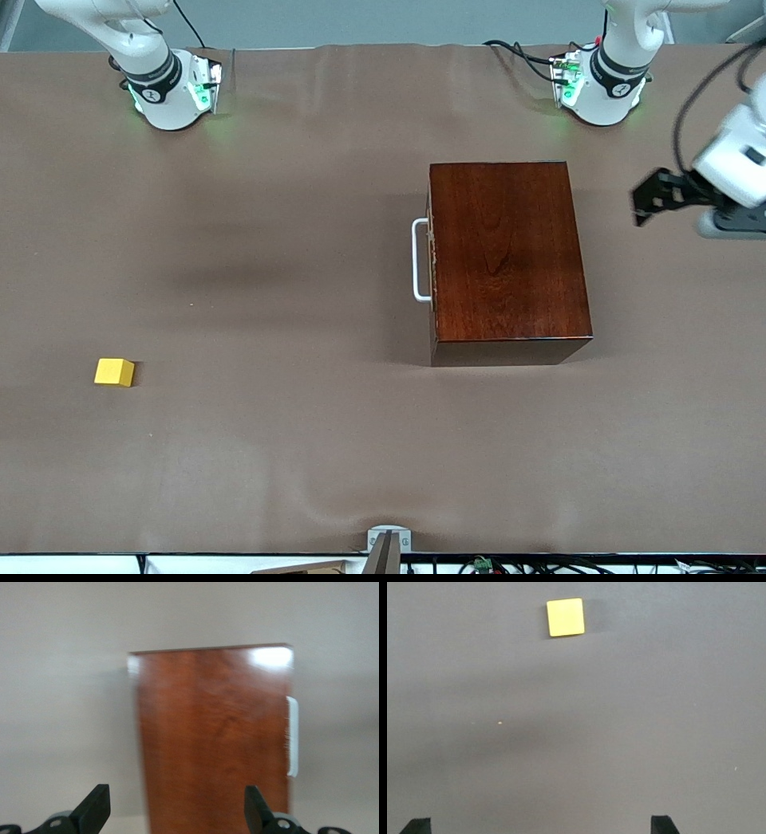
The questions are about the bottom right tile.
**Is the yellow block located at (565, 617) less than 0.2 m from the gripper's fingertips?**
No

